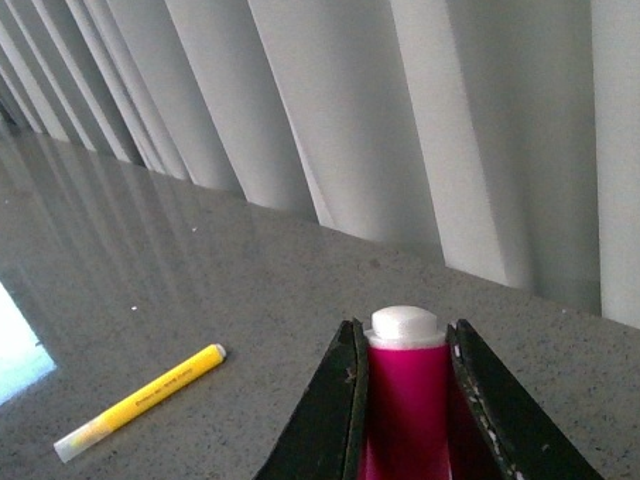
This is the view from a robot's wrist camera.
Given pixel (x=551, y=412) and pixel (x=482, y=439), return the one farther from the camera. The farther one is pixel (x=551, y=412).
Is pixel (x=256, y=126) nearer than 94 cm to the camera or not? Yep
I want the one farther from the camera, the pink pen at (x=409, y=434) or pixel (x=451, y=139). I think pixel (x=451, y=139).
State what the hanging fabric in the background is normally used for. Covering a window or blocking light
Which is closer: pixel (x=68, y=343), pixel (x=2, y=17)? Pixel (x=68, y=343) is closer.
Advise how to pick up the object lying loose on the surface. Grip it gently around the middle, across its length, so that it doesn't roll away.
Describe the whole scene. A dark gripper holds a bright pink cylindrical object with a white end above a speckled grey surface. A yellow, marker-like stick with a whitish end lies on the surface to the left. Pale curtains hang along the back, and a bright reflection shows at the left edge.
